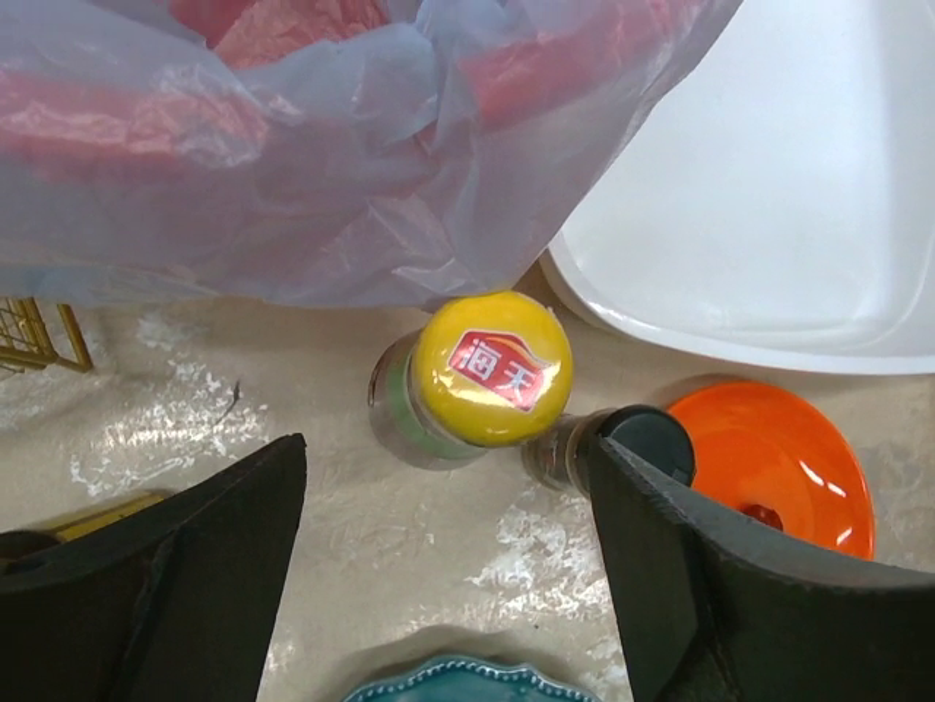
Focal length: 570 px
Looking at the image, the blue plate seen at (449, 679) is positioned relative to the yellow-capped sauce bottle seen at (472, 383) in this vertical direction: down.
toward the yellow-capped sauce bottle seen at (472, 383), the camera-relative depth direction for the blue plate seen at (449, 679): closer
